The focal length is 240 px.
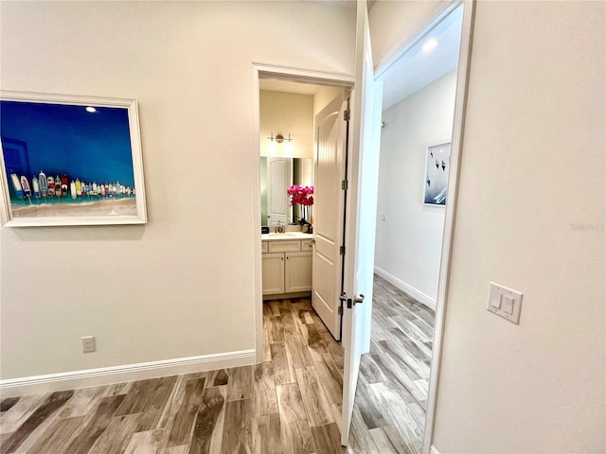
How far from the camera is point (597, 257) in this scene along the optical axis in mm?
658

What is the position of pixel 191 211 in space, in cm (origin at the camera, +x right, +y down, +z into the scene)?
(-82, -12, 180)

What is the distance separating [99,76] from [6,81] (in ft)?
1.62

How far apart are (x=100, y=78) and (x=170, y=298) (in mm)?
1556

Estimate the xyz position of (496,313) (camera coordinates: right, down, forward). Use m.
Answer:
(0.75, 0.34, 0.94)

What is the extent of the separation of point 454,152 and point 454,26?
1.57 m

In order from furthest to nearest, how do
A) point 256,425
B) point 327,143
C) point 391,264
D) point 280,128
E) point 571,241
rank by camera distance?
point 391,264
point 280,128
point 327,143
point 256,425
point 571,241

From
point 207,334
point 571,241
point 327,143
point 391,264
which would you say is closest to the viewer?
point 571,241

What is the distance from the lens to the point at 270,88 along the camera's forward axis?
311cm

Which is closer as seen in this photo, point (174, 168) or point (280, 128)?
point (174, 168)

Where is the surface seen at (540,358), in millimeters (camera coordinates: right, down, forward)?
(777, 433, 797)

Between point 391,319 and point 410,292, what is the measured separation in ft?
2.78

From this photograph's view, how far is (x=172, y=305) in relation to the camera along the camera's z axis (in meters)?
1.87

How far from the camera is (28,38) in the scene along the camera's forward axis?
1.46 m

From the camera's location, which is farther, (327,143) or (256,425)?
(327,143)

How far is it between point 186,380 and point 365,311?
1.48 metres

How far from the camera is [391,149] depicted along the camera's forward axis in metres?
3.87

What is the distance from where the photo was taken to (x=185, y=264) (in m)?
1.85

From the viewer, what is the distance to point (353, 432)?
1.47 m

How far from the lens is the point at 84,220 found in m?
1.63

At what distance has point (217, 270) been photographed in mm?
1904

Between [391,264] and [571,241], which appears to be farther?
[391,264]

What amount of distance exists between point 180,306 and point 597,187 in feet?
7.39
